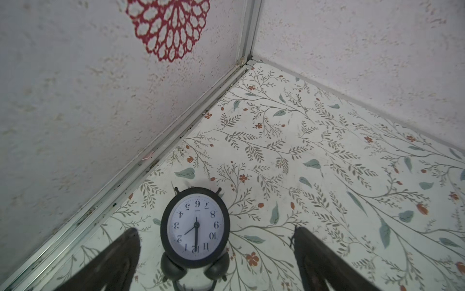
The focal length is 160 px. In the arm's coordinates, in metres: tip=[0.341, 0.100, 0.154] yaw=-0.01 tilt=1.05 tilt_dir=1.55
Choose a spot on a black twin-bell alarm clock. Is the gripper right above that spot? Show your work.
Black twin-bell alarm clock: at (195, 227)
Spot straight below the gripper: (214, 249)
Offset right in the picture ≈ -0.025 m
Offset up in the picture ≈ 0.024 m
Picture right, in the arm's axes = (cos(yaw), sin(yaw)) = (cos(-0.01), sin(-0.01)) = (1.000, -0.010)
Picture up, in the arm's axes = (-sin(yaw), cos(yaw)) = (0.010, 1.000)
Move = offset right × picture right + offset up × picture up = -0.025 × (1.000, -0.010) + 0.024 × (0.010, 1.000) = (-0.025, 0.024) m
Goal = tip + move = (0.341, 0.100) + (-0.025, 0.024) = (0.316, 0.124) m
Length of the move = √((-0.025)² + 0.024²) = 0.035 m
Lined up (within 0.02 m)? 0.035 ≥ 0.02, so no
